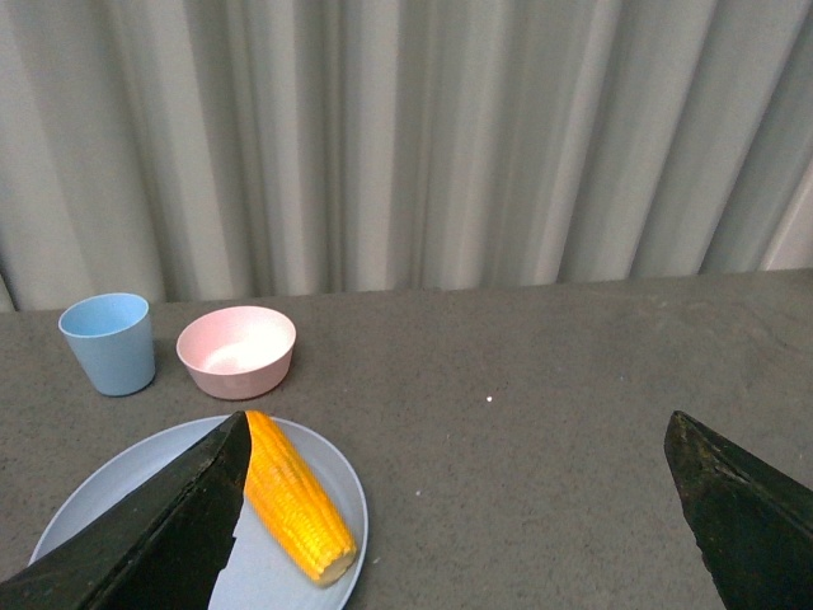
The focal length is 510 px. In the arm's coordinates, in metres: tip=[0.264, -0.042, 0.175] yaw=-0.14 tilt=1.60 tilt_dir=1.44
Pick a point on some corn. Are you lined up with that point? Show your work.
Corn: pixel (283, 489)
Spot straight below the gripper: below the picture
Offset right in the picture ≈ -0.090 m
Offset up in the picture ≈ 0.180 m
Picture right, in the arm's axes = (cos(yaw), sin(yaw)) = (cos(-0.14), sin(-0.14)) = (0.990, -0.140)
Picture up, in the arm's axes = (-sin(yaw), cos(yaw)) = (0.140, 0.990)
Move = offset right * picture right + offset up * picture up = -0.090 * (0.990, -0.140) + 0.180 * (0.140, 0.990) = (-0.064, 0.191) m
Goal = tip + move = (0.264, -0.042) + (-0.064, 0.191) = (0.200, 0.149) m
Length of the move = sqrt((-0.064)^2 + 0.191^2) = 0.201 m
Lined up (within 0.02 m)? 0.201 >= 0.02, so no
